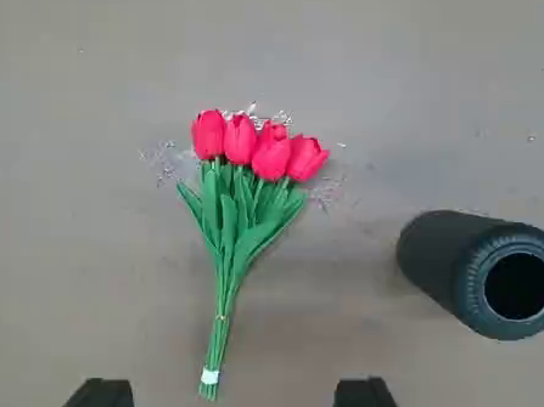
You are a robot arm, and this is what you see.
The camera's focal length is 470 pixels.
From the camera, how far is the red tulip at <241, 214>? around 52.1 cm
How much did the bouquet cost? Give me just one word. Unknown
Work out how far the spot at <379, 107> is from the camera's viewpoint. around 54.2 cm
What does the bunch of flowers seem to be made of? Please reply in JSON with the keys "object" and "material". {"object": "bunch of flowers", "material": "probably plastic or foam, as they look artificial"}
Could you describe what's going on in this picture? A bunch of red tulips with green leaves and stems lies on a plain greyish-brown surface, with some shiny silvery bits around the blooms. To the right is a dark cylindrical object with an open, hollow end. Two dark gripper tips poke in at the bottom edge.
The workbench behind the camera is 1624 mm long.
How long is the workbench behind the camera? The workbench behind the camera is 1624 mm long.
